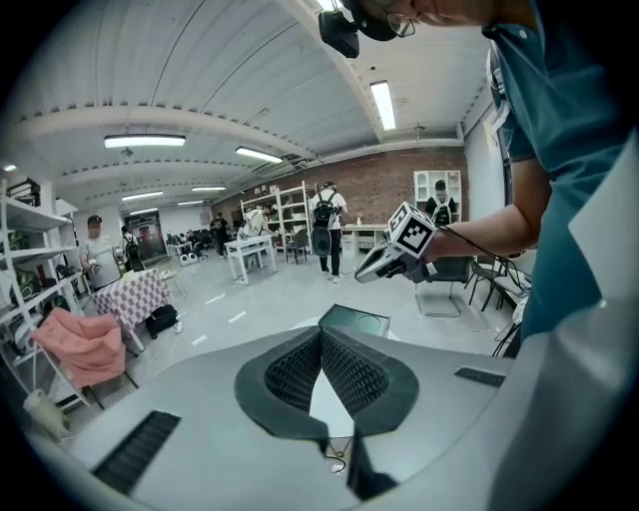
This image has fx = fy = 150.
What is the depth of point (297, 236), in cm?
358.7
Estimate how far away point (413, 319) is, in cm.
159.3
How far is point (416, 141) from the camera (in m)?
2.828
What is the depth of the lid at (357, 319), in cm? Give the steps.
Actual span ≈ 28.7 cm
Edge pixels: (322, 314), (389, 325)
Span in the image = √((389 - 322)² + (325 - 314)²) = 68 px
Depth = focal length · actual span / span in the image = 150 · 28.7 / 68 = 63.3 cm
